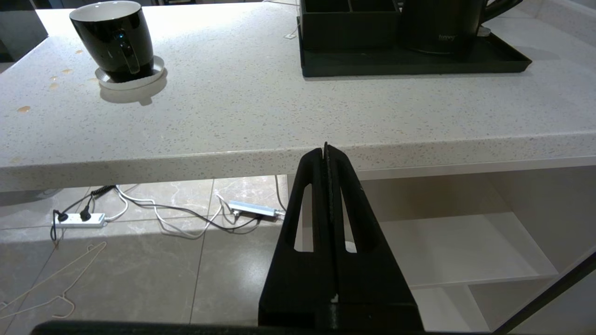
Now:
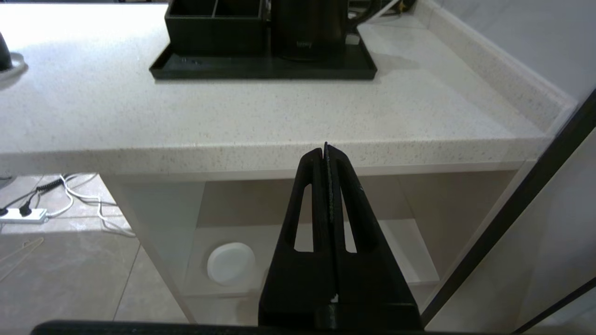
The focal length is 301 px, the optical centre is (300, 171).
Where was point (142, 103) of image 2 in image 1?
[311, 101]
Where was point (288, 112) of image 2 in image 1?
[464, 107]
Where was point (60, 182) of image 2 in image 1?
[113, 186]
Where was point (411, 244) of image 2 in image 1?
[517, 238]
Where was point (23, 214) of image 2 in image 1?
[83, 218]
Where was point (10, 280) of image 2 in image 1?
[81, 284]
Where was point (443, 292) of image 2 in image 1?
[558, 287]
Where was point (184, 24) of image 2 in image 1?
[320, 20]
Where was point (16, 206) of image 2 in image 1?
[75, 211]
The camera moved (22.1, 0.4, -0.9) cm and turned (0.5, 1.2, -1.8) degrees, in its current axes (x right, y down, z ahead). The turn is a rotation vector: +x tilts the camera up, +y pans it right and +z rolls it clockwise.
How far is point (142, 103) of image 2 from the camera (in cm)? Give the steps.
In image 1: (311, 101)
Lens distortion: small
Without the rotation = (311, 101) rotated by (-0.5, -1.2, 1.8) degrees = (307, 104)
Parallax in x = 307 - 142 = 165 px
Pixels from centre = 307 - 300 = 7 px
Depth = (focal length × move right - pixels from centre × move ahead) / parallax = (301 × 22.1 - 7 × (-0.9)) / 165 = (6652.1 - (-6.3)) / 165 = 6658.4 / 165 = 40.4 cm
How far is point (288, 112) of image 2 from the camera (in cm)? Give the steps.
In image 1: (464, 107)
Lens distortion: small
Without the rotation = (464, 107) rotated by (-0.5, -1.2, 1.8) degrees = (457, 115)
Parallax in x = 457 - 288 = 169 px
Pixels from centre = 457 - 300 = 157 px
Depth = (focal length × move right - pixels from centre × move ahead) / parallax = (301 × 22.1 - 157 × (-0.9)) / 169 = (6652.1 - (-141.3)) / 169 = 6793.4 / 169 = 40.2 cm
